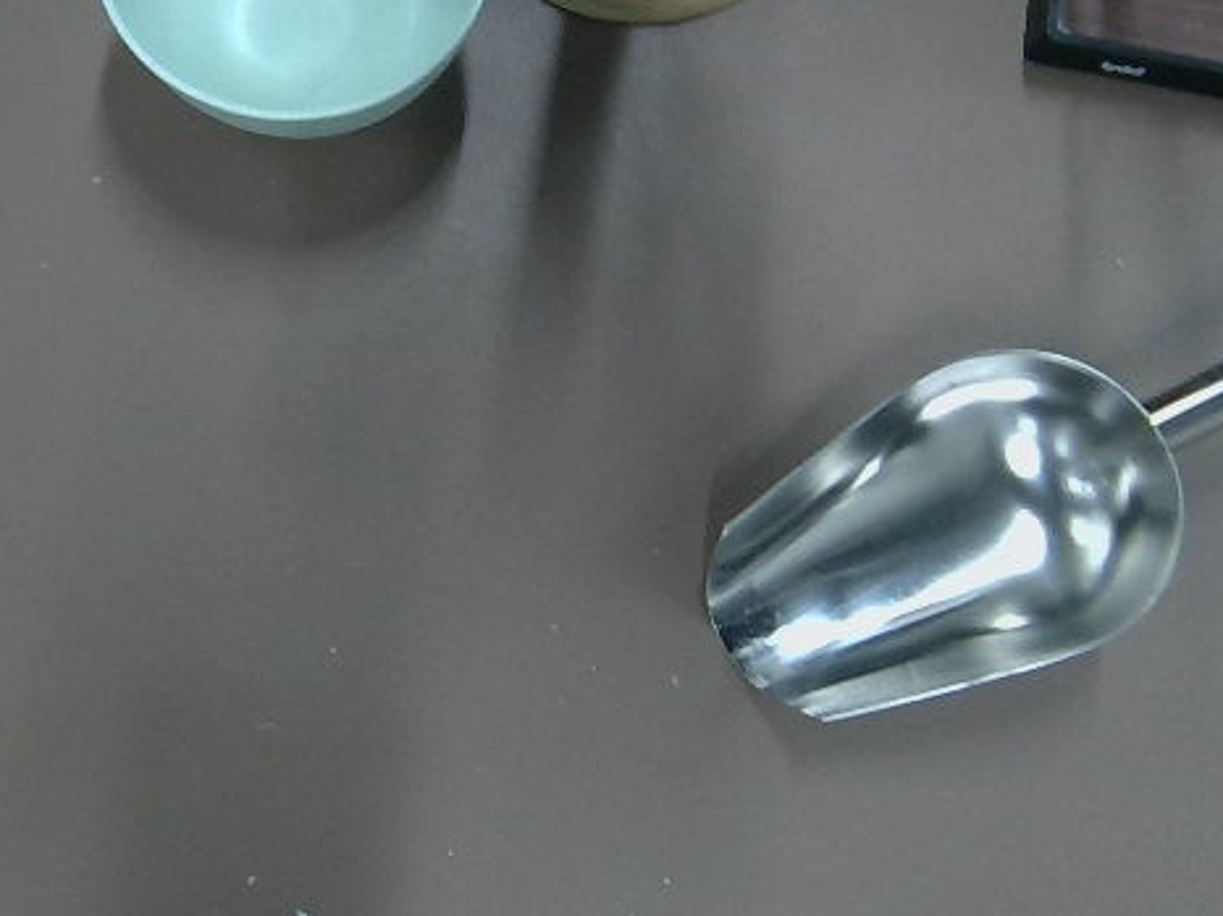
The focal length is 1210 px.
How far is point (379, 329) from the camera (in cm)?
43.2
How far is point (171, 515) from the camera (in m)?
0.42
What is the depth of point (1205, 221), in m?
0.44
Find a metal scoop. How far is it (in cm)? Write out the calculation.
Pixel: (982, 531)
Edge pixels: (967, 361), (1051, 662)
Size in pixels = √((1051 - 967)² + (662 - 361)²) = 313 px
Real size ≈ 9.8 cm
Distance = focal length · real size / size in pixels = 1210 · 9.8 / 313 = 37.9 cm
